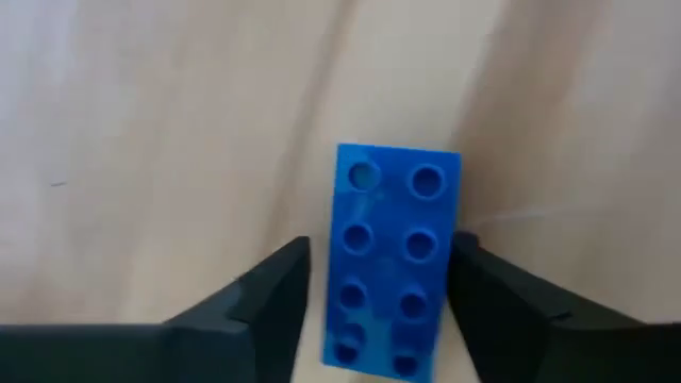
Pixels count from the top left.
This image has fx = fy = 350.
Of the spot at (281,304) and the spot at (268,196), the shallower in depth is the spot at (281,304).
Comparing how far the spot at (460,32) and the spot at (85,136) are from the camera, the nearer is the spot at (460,32).
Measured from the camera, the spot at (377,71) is 11 cm away.
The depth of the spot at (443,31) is 10 cm.
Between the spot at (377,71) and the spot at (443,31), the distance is 2 cm.
